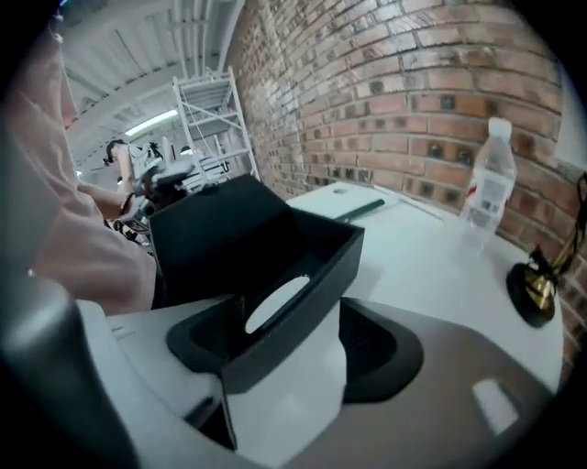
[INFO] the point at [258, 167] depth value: 1480 mm
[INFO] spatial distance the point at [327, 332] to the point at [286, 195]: 1100 mm
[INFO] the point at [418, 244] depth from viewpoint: 211 mm
